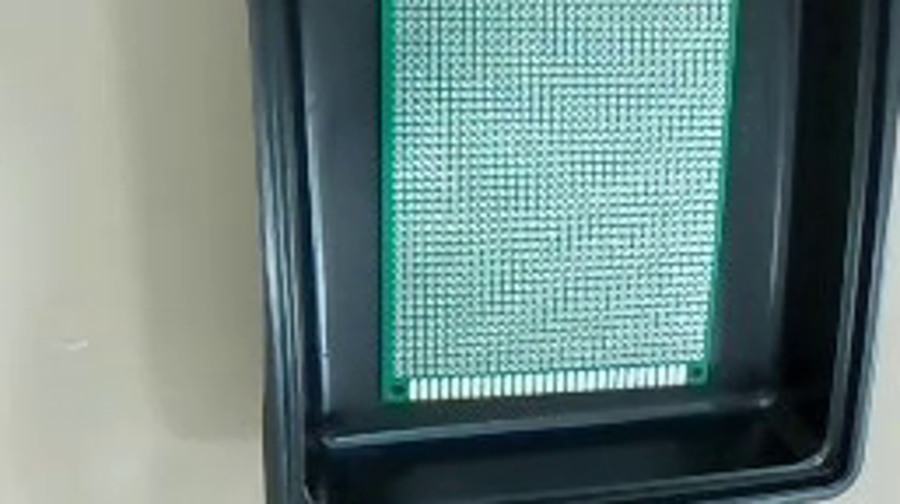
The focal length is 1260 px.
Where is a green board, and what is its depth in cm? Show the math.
Location: (558, 12)
Opposite edges: (383, 141), (726, 141)
Size in pixels = 726 - 383 = 343 px
Physical size ~ 7.9 cm
Depth = focal length * physical size / size in pixels = 1260 * 7.9 / 343 = 29.0 cm
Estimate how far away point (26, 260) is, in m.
0.278
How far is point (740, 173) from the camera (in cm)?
27.8
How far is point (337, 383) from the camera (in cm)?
28.9
